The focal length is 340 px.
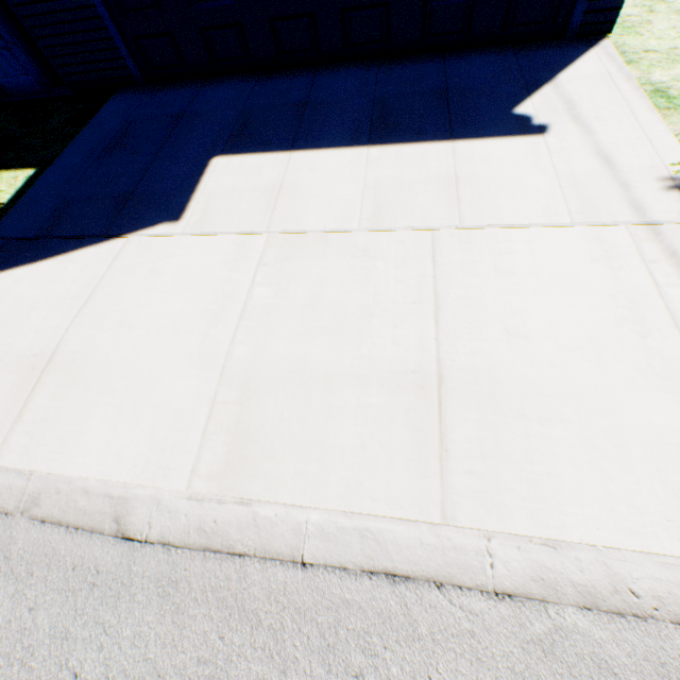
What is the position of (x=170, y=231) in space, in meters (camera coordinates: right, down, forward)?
(-2.43, -1.56, 4.87)

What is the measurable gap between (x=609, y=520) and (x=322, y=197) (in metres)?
4.63

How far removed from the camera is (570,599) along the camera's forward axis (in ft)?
7.39

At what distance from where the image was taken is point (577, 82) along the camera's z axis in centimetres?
548

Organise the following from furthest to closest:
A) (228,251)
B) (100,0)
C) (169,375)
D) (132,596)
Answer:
(100,0)
(228,251)
(169,375)
(132,596)

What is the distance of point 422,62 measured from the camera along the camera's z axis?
21.5ft

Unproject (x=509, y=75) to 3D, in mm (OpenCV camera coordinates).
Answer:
(2921, -4550, 5859)

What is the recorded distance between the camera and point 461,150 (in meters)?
4.96

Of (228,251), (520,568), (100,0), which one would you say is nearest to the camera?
(520,568)

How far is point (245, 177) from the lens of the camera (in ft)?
17.4

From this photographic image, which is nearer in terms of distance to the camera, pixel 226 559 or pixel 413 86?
pixel 226 559

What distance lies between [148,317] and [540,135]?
5862 mm

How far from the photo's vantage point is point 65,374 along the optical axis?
3.71 metres

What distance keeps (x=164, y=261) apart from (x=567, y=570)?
518cm

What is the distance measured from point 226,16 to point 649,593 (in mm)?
9955

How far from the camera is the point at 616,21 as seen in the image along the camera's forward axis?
6379 millimetres

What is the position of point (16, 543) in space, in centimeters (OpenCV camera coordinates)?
(-276, 174, 290)

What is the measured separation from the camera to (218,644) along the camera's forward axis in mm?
2381

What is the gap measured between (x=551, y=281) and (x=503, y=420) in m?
1.68

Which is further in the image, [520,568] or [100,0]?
[100,0]

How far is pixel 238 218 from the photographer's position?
190 inches

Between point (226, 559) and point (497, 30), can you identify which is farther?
point (497, 30)

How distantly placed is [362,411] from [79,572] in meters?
2.62
